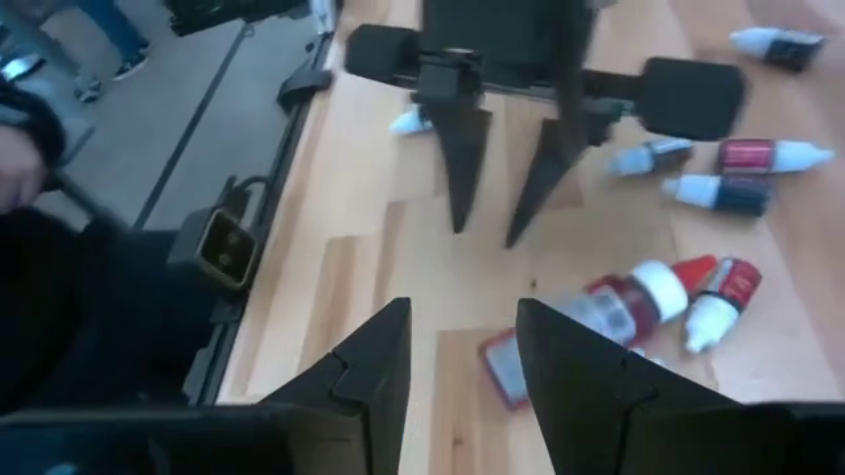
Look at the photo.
Question: Is the separation between the white ribbed cap at (652,272) and the tool tip below 20 centimetres?
Answer: yes

